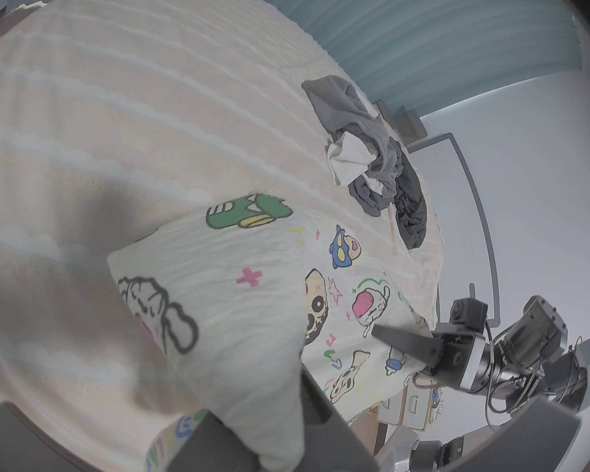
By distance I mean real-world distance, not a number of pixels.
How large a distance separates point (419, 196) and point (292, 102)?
583mm

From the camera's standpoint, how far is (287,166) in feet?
0.91

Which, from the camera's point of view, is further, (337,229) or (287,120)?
(287,120)

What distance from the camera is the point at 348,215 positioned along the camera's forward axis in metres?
0.38

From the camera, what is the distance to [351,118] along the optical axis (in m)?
0.38

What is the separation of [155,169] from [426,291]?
1.15 meters

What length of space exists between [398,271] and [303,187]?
44.2 cm

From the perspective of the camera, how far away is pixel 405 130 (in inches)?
61.16

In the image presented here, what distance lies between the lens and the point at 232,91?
0.23 metres

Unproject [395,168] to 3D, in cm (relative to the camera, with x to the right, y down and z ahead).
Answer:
(25.7, -17.3, 45.3)

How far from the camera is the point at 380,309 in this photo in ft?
0.57

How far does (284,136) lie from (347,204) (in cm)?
18.4

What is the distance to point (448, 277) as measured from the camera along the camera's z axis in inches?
45.21

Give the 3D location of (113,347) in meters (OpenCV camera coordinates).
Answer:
(-0.127, 0.078, 0.086)

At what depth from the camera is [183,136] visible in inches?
6.69

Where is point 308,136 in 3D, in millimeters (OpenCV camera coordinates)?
(28, -190, 348)

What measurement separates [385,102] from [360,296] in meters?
1.98

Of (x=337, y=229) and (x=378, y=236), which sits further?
(x=378, y=236)

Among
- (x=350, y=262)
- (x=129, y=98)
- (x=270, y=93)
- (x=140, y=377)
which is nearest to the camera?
(x=140, y=377)

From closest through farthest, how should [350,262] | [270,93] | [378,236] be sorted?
[350,262]
[270,93]
[378,236]

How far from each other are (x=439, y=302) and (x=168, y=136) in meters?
1.62

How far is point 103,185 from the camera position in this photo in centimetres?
10.7

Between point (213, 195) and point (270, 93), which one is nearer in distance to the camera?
point (213, 195)
